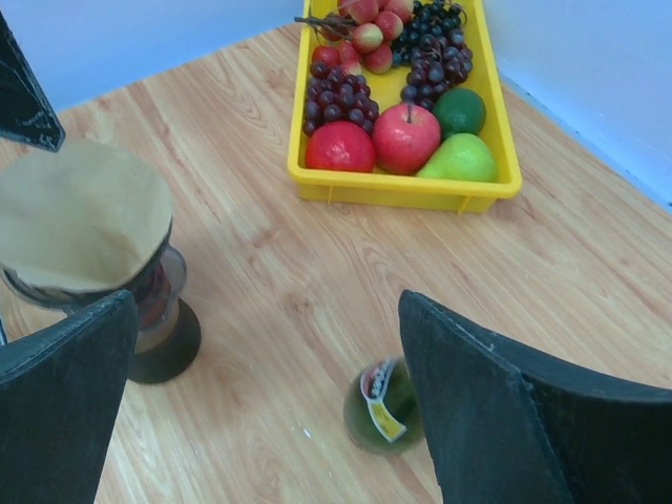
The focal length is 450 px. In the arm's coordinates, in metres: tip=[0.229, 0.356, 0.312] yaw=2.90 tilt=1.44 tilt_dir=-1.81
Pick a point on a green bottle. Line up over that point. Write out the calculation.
Green bottle: pixel (382, 404)
Spot straight below the gripper: (266, 447)
Gap right in the image ≈ 0.079 m
Gap up in the image ≈ 0.008 m
Image right, in the arm's axes = (cos(yaw), sin(yaw)) = (cos(2.90), sin(2.90)) = (-0.971, 0.239)
Image up, in the arm's axes = (-sin(yaw), cos(yaw)) = (-0.239, -0.971)
Move = gap right × image right + gap up × image up = 0.079 × (-0.971, 0.239) + 0.008 × (-0.239, -0.971) = (-0.079, 0.011) m
Goal = tip + move = (0.229, 0.356) + (-0.079, 0.011) = (0.150, 0.367) m
Distance to move = √((-0.079)² + 0.011²) = 0.080 m
Lined up to begin with (within 0.02 m)? 0.080 ≥ 0.02, so no
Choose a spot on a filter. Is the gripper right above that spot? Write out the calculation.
Filter: pixel (78, 214)
Spot straight below the gripper: (266, 447)
Gap right in the image ≈ -0.109 m
Gap up in the image ≈ 0.095 m
Image right, in the arm's axes = (cos(yaw), sin(yaw)) = (cos(2.90), sin(2.90)) = (-0.971, 0.239)
Image up, in the arm's axes = (-sin(yaw), cos(yaw)) = (-0.239, -0.971)
Move = gap right × image right + gap up × image up = -0.109 × (-0.971, 0.239) + 0.095 × (-0.239, -0.971) = (0.083, -0.118) m
Goal = tip + move = (0.229, 0.356) + (0.083, -0.118) = (0.312, 0.238) m
Distance to move = √(0.083² + (-0.118)²) = 0.144 m
Lined up (within 0.02 m)? 0.144 ≥ 0.02, so no
